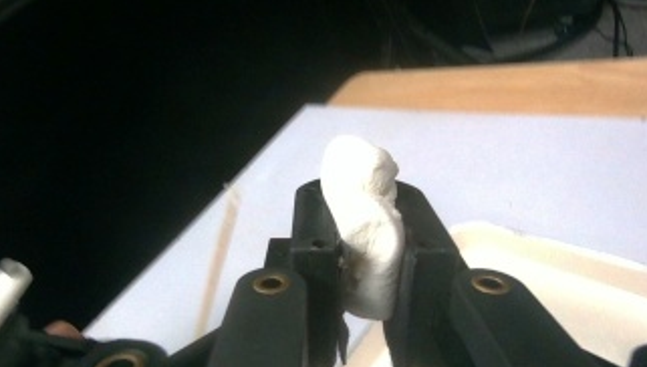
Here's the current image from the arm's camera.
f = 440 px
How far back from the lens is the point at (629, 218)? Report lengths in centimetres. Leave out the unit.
25.6
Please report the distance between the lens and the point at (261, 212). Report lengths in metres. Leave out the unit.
0.477
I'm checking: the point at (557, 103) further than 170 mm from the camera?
Yes.
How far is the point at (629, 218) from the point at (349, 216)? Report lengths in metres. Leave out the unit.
0.238
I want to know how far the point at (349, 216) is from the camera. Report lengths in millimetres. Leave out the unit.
92
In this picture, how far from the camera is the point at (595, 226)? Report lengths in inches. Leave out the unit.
10.4
